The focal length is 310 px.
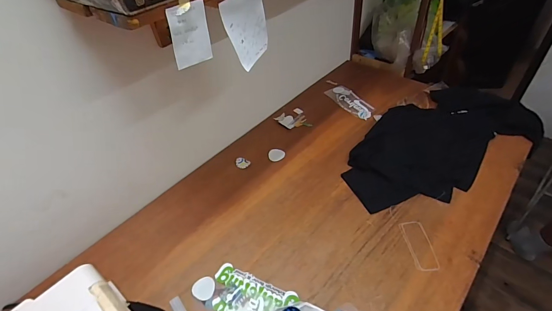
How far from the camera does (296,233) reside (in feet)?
3.071

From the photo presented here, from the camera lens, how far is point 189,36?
0.561 metres

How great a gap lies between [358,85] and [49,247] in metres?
1.363

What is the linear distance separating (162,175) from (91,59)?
43.2 centimetres

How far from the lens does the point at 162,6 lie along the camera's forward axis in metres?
0.502

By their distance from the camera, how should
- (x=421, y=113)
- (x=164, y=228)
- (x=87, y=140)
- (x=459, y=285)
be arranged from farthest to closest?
(x=421, y=113), (x=164, y=228), (x=87, y=140), (x=459, y=285)

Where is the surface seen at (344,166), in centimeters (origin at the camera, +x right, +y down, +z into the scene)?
(24.6, 4.1, 110.9)

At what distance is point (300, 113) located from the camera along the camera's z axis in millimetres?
1352

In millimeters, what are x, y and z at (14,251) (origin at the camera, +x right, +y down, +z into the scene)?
(-696, 254, 823)

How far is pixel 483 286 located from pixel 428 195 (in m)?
0.904

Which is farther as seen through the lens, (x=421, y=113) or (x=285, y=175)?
(x=421, y=113)

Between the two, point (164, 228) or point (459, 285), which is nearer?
point (459, 285)

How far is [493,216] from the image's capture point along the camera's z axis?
93.0 cm

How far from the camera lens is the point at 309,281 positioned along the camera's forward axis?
831 millimetres

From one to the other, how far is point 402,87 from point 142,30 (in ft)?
3.748

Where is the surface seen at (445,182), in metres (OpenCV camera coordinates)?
(0.568, 0.090, 1.036)

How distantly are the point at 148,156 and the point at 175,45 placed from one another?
1.897 feet

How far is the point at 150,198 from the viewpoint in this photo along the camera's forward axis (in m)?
1.063

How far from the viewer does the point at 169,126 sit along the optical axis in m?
1.057

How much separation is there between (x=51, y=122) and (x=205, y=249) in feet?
1.754

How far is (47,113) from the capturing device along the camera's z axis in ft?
2.581

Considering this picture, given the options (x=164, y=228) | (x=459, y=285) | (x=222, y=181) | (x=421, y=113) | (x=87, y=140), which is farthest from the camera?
(x=421, y=113)
